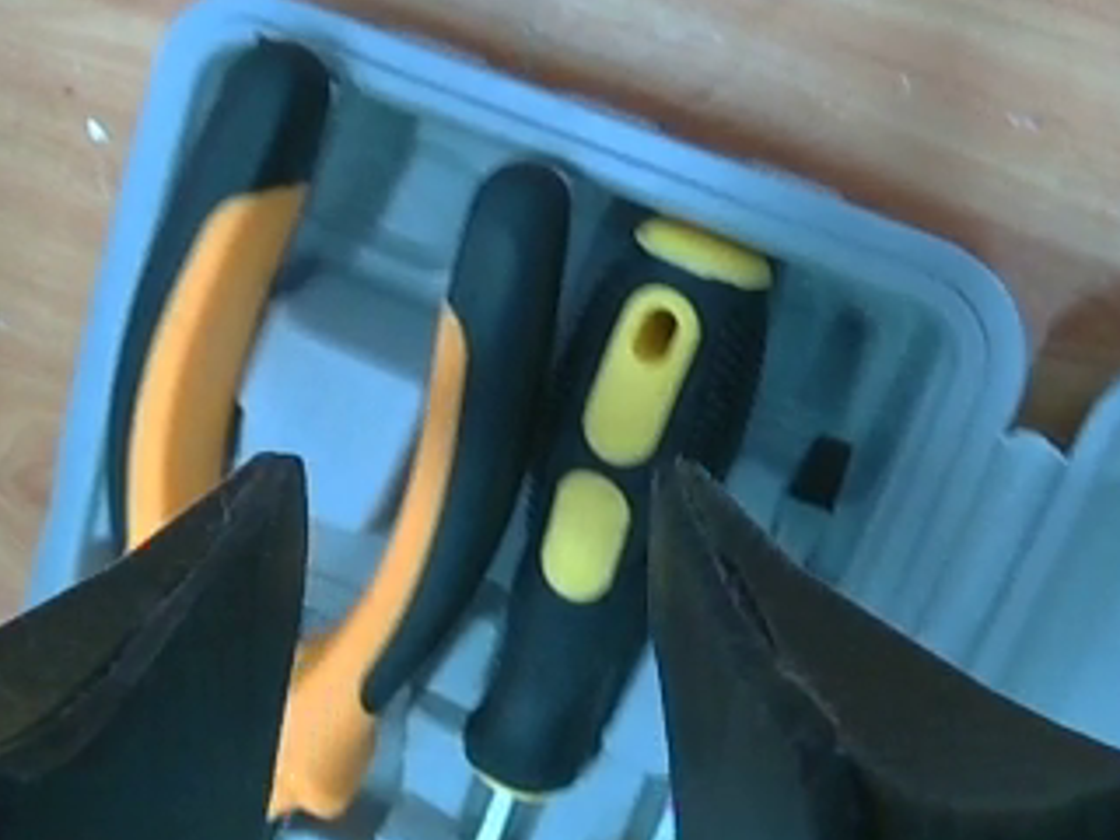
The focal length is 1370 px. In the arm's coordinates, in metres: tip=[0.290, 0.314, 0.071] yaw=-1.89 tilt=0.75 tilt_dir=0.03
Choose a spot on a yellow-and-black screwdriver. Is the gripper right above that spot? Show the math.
Yellow-and-black screwdriver: pixel (656, 386)
Where the gripper would land: (547, 432)
Gap right in the picture ≈ 0.014 m
Gap up in the picture ≈ 0.008 m
Picture right, in the arm's axes = (cos(yaw), sin(yaw)) = (cos(-1.89), sin(-1.89)) = (-0.314, -0.949)
Picture up, in the arm's axes = (-sin(yaw), cos(yaw)) = (0.949, -0.314)
Move = gap right × picture right + gap up × picture up = 0.014 × (-0.314, -0.949) + 0.008 × (0.949, -0.314) = (0.003, -0.016) m
New position = tip + move = (0.290, 0.314) + (0.003, -0.016) = (0.293, 0.298) m
Distance to move = √(0.003² + (-0.016)²) = 0.016 m
Lined up (within 0.02 m)? 0.016 < 0.02, so yes
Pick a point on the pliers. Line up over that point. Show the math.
Pliers: pixel (229, 222)
Where the gripper would land: (547, 432)
Gap right in the picture ≈ -0.040 m
Gap up in the picture ≈ 0.027 m
Picture right, in the arm's axes = (cos(yaw), sin(yaw)) = (cos(-1.89), sin(-1.89)) = (-0.314, -0.949)
Picture up, in the arm's axes = (-sin(yaw), cos(yaw)) = (0.949, -0.314)
Move = gap right × picture right + gap up × picture up = -0.040 × (-0.314, -0.949) + 0.027 × (0.949, -0.314) = (0.038, 0.029) m
New position = tip + move = (0.290, 0.314) + (0.038, 0.029) = (0.328, 0.343) m
Distance to move = √(0.038² + 0.029²) = 0.048 m
Lined up before moving (within 0.02 m)? 0.048 ≥ 0.02, so no
